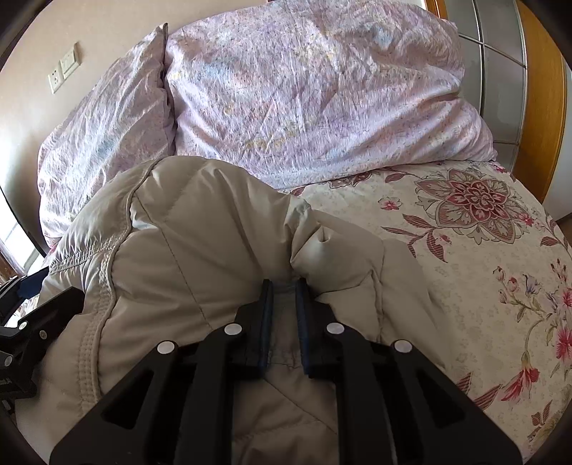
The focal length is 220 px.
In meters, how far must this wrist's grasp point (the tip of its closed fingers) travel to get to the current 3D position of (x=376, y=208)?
0.16

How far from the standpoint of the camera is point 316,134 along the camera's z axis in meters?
0.27

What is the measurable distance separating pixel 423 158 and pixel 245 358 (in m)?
0.31

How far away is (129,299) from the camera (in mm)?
77

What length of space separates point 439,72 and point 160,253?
43.3 cm

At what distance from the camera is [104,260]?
0.08m

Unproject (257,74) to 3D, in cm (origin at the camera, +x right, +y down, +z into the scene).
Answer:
(-3.7, -20.7, 23.7)

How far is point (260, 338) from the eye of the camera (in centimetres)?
7.1

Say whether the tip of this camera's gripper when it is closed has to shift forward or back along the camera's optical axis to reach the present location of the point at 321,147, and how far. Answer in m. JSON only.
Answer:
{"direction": "forward", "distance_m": 0.143}

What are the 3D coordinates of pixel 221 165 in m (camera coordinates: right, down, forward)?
(-0.036, -0.037, 0.116)

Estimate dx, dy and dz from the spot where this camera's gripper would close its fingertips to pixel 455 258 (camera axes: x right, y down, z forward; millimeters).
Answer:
(151, -13, 26)

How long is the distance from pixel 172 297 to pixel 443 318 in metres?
0.17

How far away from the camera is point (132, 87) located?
25.5 centimetres

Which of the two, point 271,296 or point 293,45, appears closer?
point 271,296

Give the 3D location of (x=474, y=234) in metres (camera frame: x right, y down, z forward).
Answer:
(0.194, 0.002, 0.167)

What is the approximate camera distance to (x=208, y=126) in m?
0.28

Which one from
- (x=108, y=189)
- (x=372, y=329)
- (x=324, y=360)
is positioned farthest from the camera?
(x=108, y=189)

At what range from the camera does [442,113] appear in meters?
0.22

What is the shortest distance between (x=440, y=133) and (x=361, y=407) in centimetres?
33.1

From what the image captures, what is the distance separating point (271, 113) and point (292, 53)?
3.70 inches

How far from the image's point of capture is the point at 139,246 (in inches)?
3.47

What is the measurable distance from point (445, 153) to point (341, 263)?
0.28m

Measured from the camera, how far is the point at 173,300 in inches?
3.40

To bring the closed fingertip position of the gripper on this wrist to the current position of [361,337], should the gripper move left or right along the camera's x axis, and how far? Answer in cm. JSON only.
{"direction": "right", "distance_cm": 2.4}

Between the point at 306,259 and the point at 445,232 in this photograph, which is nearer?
the point at 306,259

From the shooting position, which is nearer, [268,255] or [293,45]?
[268,255]

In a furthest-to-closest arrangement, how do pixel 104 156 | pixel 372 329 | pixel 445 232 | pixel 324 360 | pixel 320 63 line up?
pixel 104 156, pixel 320 63, pixel 445 232, pixel 372 329, pixel 324 360
